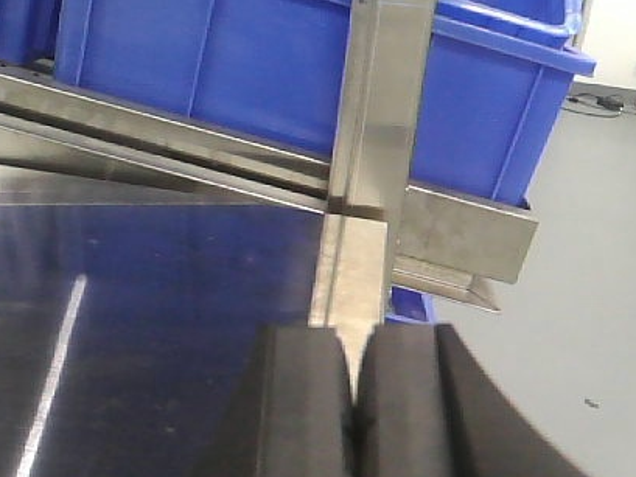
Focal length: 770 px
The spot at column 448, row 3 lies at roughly 642 mm from the camera.
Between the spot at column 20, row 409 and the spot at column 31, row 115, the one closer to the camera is the spot at column 20, row 409.
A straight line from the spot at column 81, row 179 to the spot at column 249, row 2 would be 204 mm long.
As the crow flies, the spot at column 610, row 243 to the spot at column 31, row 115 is 2298 mm.
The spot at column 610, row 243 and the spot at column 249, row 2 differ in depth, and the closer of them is the spot at column 249, row 2.
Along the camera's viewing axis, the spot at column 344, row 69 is 602 mm out.
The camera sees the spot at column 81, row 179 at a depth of 627 mm.
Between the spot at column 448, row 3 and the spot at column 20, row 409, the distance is 461 mm.
